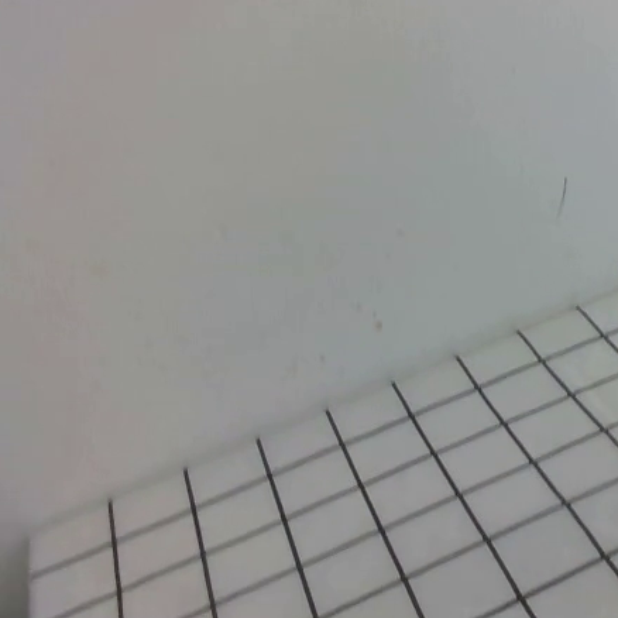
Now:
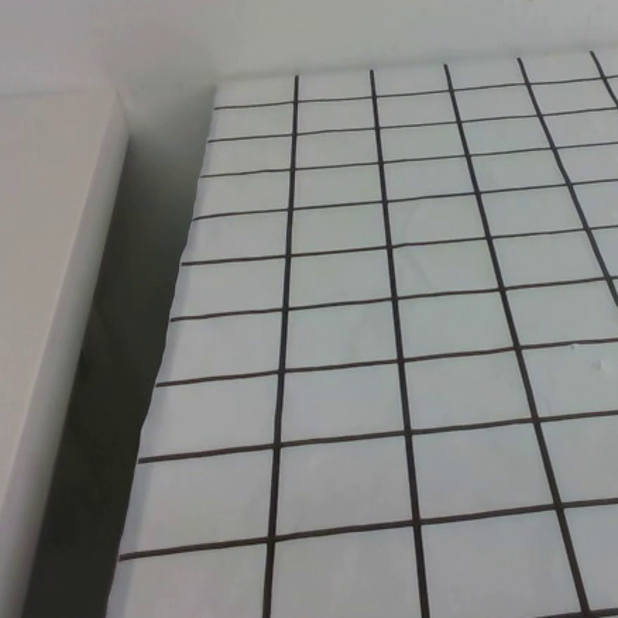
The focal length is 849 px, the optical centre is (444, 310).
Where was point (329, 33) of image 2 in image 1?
[131, 459]
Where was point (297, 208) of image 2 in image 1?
out of view
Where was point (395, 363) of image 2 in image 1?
out of view
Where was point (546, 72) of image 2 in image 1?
[356, 425]
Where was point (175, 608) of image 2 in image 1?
out of view
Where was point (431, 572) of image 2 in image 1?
out of view
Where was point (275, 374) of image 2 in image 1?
out of view
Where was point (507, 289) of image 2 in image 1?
out of view
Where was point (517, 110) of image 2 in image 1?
[337, 486]
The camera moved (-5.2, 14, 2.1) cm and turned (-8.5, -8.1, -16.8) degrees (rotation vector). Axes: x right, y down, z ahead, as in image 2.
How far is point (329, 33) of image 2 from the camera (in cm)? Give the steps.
Match in image 1: (131, 459)
Lens distortion: small
Corrected for the turn = (131, 459) rotated by (8.5, 8.1, 16.8) degrees = (252, 255)
Shift in y = 255 − 33 = 222 px
Pixels from centre = 255 − 310 = -55 px
Depth = (focal length × move down − pixels from centre × move ahead) ÷ shift = (849 × 14 − (-55) × 2.1) ÷ 222 = (11886 − (-115.5)) ÷ 222 = 12001.5 ÷ 222 = 54.1 cm
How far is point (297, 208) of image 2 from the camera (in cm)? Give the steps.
Match in image 1: out of view, so can't triangulate
Depth by eye ≈ 45.0 cm
